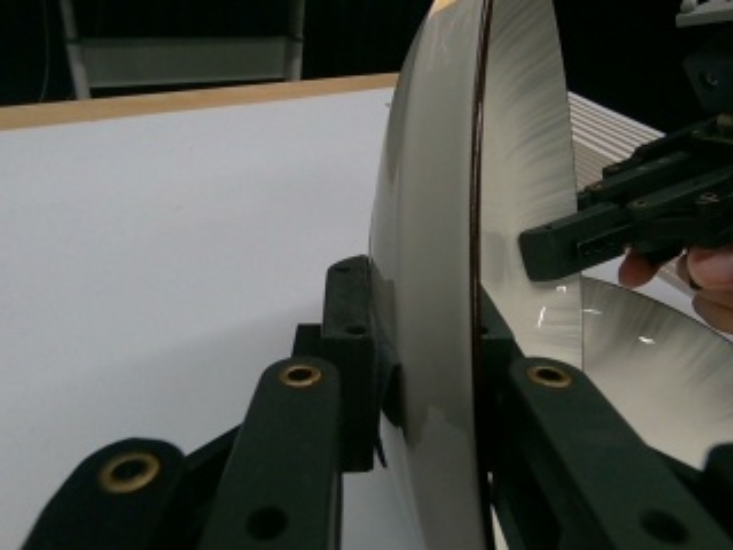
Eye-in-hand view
Comparing point (560, 122) and point (287, 37), the more distant object is point (287, 37).
Point (1, 253) lies at a distance from point (560, 122) of about 11.7 inches.
Relative to the camera, point (56, 411) sits at a depth of 8.0 inches.
Along the camera's viewing axis, point (188, 509) is 2.3 inches out.
From the lens, point (21, 427) is about 7.7 inches away.
